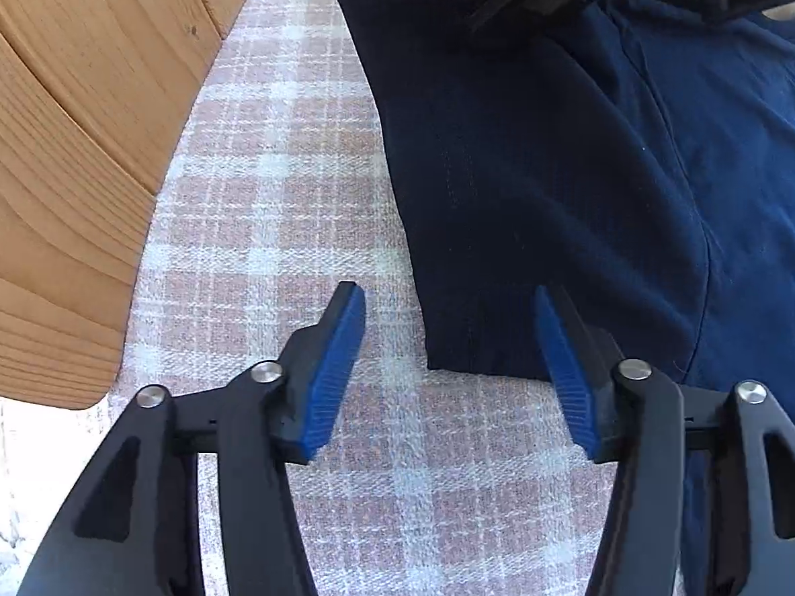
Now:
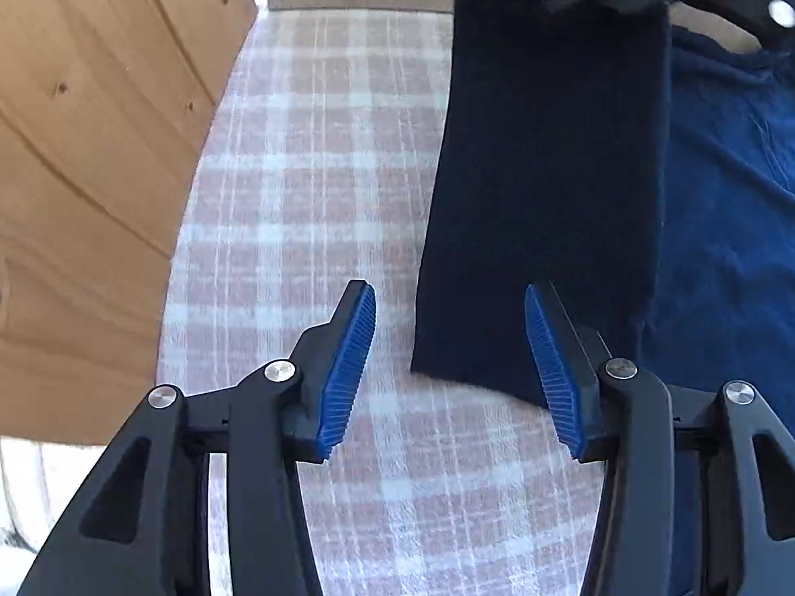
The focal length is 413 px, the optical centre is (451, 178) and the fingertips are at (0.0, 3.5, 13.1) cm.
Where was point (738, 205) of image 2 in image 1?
[786, 169]
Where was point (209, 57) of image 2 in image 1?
out of view
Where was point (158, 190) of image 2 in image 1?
[147, 109]
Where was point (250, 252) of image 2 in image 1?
[247, 187]
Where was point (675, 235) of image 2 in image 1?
[730, 190]
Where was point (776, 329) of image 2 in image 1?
out of view
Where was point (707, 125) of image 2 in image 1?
[751, 84]
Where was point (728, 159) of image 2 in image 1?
[774, 120]
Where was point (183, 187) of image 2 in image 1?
[178, 114]
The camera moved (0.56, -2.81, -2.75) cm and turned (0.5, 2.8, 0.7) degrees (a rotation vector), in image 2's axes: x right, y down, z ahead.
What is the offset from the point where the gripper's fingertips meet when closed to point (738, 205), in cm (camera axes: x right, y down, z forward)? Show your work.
Same point in image 1: (786, 169)
Lens distortion: too large to triangulate
Depth by eye ~ 23.5 cm
Right of the camera ~ 19.9 cm
Down from the camera ~ 1.9 cm
Offset = (right, down, depth) - fingertips = (19.9, 1.9, 23.5) - (0.0, 3.5, 13.1) = (19.9, -1.6, 10.4) cm
Is that point where the fingertips would close? no
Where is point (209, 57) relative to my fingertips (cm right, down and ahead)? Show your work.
Same point in image 1: out of view, so can't triangulate
Depth by eye ~ 18.5 cm
Right of the camera ~ -12.8 cm
Down from the camera ~ -6.4 cm
Offset = (right, down, depth) - fingertips = (-12.8, -6.4, 18.5) - (0.0, 3.5, 13.1) = (-12.8, -9.9, 5.4) cm
Is that point where the fingertips would close? no
